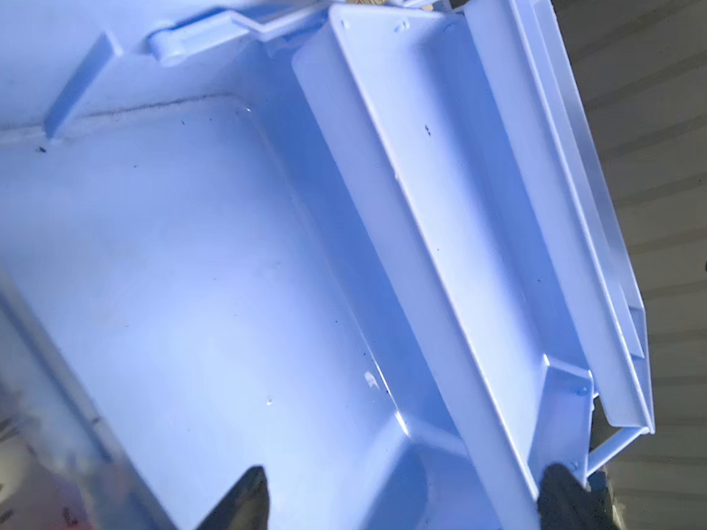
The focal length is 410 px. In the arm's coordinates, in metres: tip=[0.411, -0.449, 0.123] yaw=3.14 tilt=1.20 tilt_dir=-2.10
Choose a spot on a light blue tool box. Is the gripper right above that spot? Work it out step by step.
Light blue tool box: pixel (242, 216)
Going straight down, the gripper lands at: (181, 489)
Offset right in the picture ≈ 0.001 m
Offset up in the picture ≈ 0.105 m
Picture right, in the arm's axes = (cos(yaw), sin(yaw)) = (cos(3.14), sin(3.14)) = (-1.000, 0.002)
Picture up, in the arm's axes = (-sin(yaw), cos(yaw)) = (-0.002, -1.000)
Move = offset right · picture right + offset up · picture up = 0.001 · (-1.000, 0.002) + 0.105 · (-0.002, -1.000) = (-0.001, -0.105) m
New position = tip + move = (0.411, -0.449) + (-0.001, -0.105) = (0.410, -0.554) m
Distance to move = √((-0.001)² + (-0.105)²) = 0.105 m
Lined up (within 0.02 m)? 0.105 ≥ 0.02, so no
